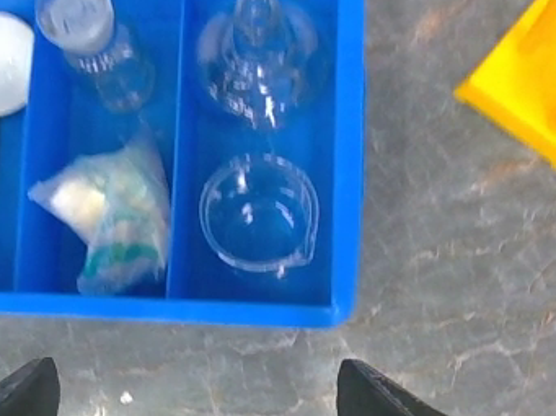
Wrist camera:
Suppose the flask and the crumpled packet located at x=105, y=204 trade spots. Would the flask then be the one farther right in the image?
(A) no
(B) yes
A
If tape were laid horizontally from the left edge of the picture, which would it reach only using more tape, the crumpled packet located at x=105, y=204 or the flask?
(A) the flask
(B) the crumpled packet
A
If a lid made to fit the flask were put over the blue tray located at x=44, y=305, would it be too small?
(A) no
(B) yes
B
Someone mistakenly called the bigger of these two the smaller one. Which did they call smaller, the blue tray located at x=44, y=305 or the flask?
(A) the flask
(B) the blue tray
B
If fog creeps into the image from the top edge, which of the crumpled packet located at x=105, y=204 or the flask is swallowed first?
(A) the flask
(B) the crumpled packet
A
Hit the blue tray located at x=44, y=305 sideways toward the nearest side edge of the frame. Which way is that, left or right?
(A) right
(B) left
B
